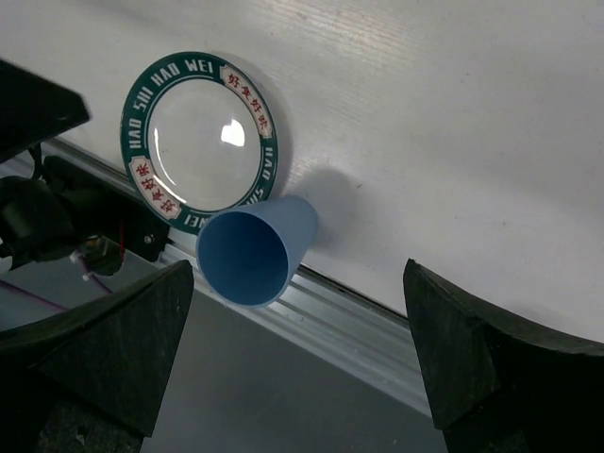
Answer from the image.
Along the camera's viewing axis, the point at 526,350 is 7 cm out.
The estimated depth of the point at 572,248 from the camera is 35 cm.
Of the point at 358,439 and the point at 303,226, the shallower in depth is the point at 303,226.
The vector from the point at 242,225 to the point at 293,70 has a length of 17 cm.
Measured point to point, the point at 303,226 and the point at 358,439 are 31 cm apart.
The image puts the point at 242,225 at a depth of 36 cm.
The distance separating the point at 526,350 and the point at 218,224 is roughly 28 cm.
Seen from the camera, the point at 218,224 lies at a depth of 32 cm.
